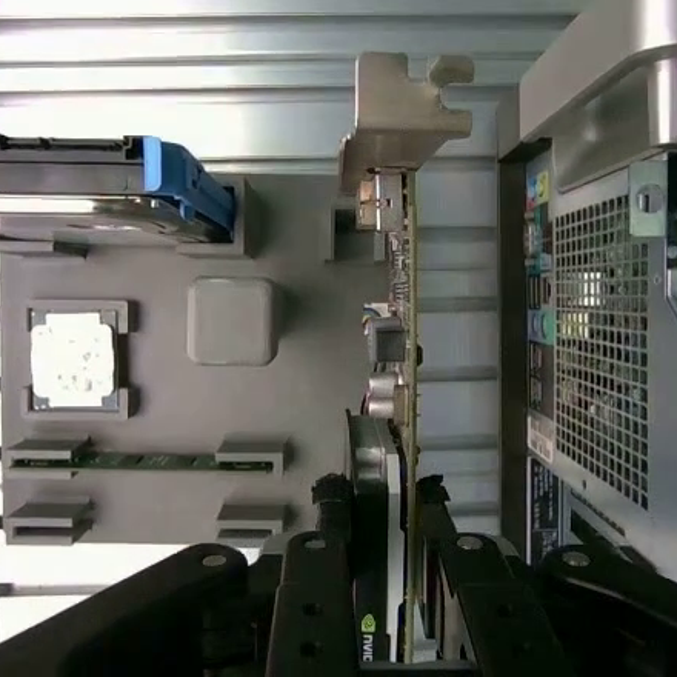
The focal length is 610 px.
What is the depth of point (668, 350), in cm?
19.0
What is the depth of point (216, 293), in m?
0.20
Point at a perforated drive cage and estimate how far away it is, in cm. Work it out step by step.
Location: (600, 262)
Edge pixels: (600, 203), (600, 479)
Size in pixels = 479 − 203 = 276 px
Actual size ≈ 11.0 cm
Distance from the camera = focal length × actual size ÷ size in pixels = 610 × 11.0 ÷ 276 = 24.3 cm
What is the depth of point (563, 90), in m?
0.23
